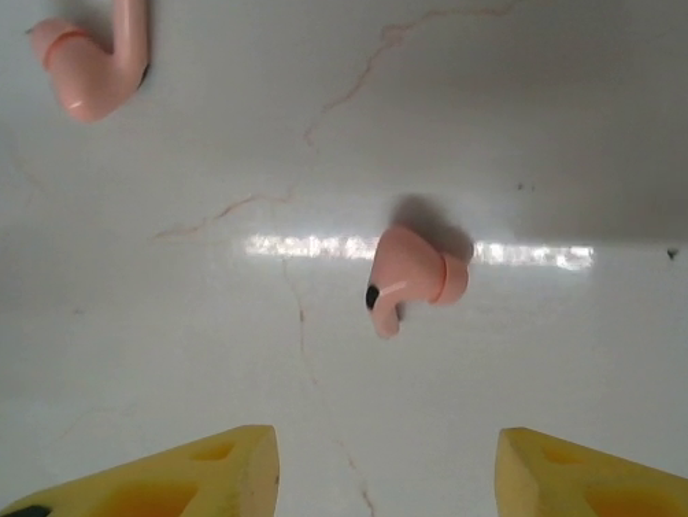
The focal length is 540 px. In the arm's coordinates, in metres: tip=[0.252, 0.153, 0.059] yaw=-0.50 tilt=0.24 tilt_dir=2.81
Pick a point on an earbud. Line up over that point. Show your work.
Earbud: pixel (411, 272)
Where the gripper would land: (430, 305)
Offset right in the image ≈ -0.002 m
Offset up in the image ≈ 0.017 m
Image right, in the arm's axes = (cos(yaw), sin(yaw)) = (cos(-0.50), sin(-0.50)) = (0.878, -0.479)
Image up, in the arm's axes = (-sin(yaw), cos(yaw)) = (0.479, 0.878)
Move = offset right * image right + offset up * image up = -0.002 * (0.878, -0.479) + 0.017 * (0.479, 0.878) = (0.006, 0.016) m
Target = tip + move = (0.252, 0.153) + (0.006, 0.016) = (0.258, 0.169) m
Length of the move = sqrt(0.006^2 + 0.016^2) = 0.017 m
Lined up to begin with (within 0.02 m)? 0.017 < 0.02, so yes
